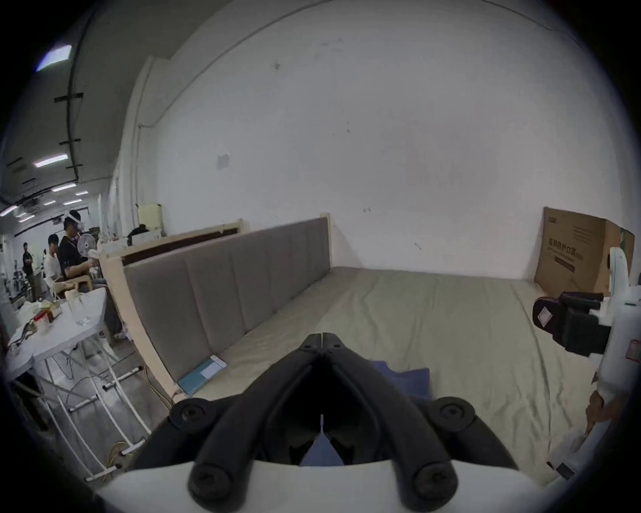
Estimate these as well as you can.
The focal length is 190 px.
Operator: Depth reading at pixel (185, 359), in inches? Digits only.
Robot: 15.9
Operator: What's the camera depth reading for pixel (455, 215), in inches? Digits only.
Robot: 36.7
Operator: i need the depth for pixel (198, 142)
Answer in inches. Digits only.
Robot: 66.5
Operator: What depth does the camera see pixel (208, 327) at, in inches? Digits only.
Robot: 19.3
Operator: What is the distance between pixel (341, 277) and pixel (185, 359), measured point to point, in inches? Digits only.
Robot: 35.4
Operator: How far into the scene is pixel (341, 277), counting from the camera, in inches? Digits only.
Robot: 44.2
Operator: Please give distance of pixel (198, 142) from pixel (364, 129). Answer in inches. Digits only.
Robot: 76.1
